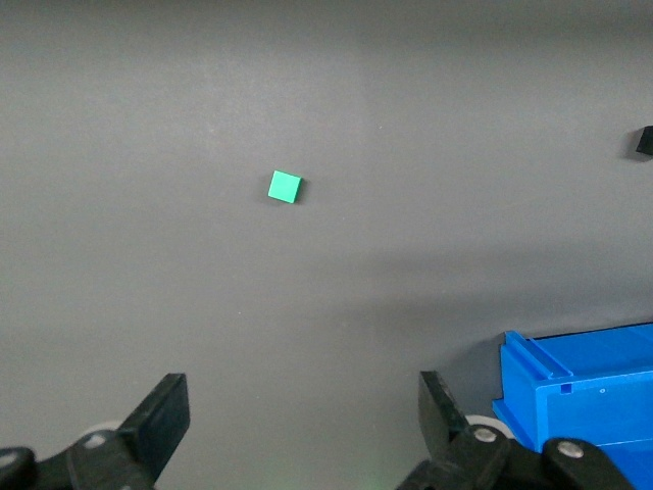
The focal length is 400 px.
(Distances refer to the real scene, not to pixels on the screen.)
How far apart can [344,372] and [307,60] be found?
458 millimetres

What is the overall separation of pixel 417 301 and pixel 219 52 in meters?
0.446

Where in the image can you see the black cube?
[645, 141]

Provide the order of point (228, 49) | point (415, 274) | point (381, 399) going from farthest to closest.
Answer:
1. point (381, 399)
2. point (415, 274)
3. point (228, 49)

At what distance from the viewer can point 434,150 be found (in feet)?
1.801

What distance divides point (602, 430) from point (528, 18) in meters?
0.634

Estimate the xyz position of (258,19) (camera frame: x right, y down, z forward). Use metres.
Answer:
(-0.093, -0.301, 0.514)

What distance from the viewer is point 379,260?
1.912 ft

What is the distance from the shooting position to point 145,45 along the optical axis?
1.709 ft

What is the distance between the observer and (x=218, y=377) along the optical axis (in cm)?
62.5

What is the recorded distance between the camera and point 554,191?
560mm

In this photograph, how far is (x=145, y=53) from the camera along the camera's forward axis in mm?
523

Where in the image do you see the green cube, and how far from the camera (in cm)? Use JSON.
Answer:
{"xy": [285, 187], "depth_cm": 52.9}

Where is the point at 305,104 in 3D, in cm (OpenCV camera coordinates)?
(-3.3, -19.7, 53.7)

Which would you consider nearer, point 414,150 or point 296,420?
point 414,150

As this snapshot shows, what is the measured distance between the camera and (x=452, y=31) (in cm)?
51.6

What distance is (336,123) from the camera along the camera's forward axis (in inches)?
21.34

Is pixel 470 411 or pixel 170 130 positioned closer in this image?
pixel 170 130

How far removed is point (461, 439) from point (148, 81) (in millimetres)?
581
